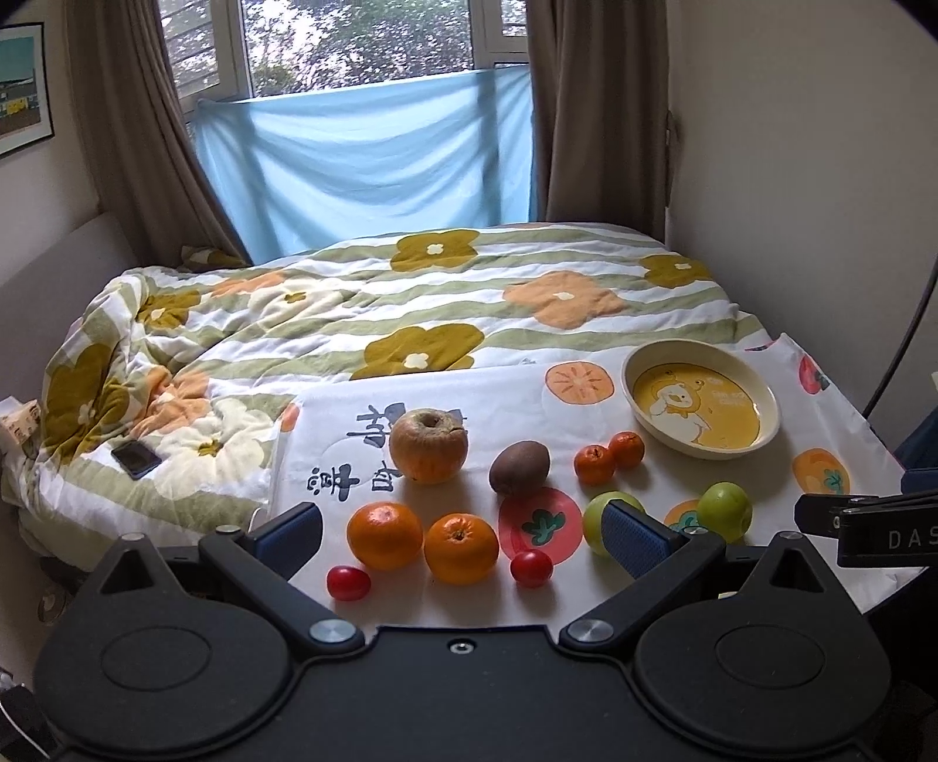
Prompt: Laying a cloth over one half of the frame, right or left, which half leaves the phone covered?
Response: left

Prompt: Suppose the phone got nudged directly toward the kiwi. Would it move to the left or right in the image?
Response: right

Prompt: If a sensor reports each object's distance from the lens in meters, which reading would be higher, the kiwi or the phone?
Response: the phone

